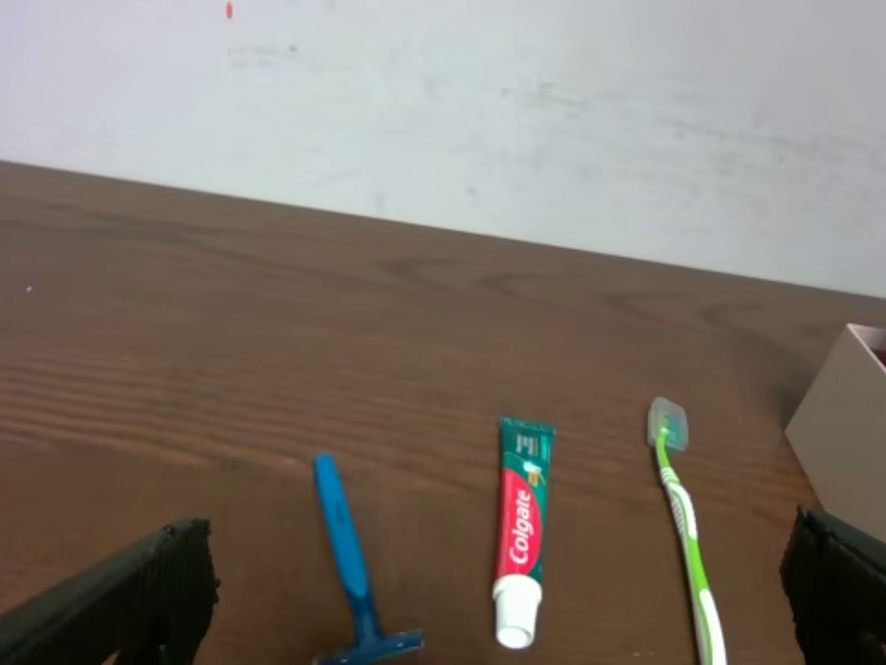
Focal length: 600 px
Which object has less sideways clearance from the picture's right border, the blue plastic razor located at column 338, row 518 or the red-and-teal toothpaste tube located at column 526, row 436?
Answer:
the red-and-teal toothpaste tube
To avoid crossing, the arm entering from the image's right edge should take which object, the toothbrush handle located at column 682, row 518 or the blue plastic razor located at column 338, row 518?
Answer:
the toothbrush handle
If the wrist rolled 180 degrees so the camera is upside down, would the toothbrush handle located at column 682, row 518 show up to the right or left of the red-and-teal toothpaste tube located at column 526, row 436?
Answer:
left
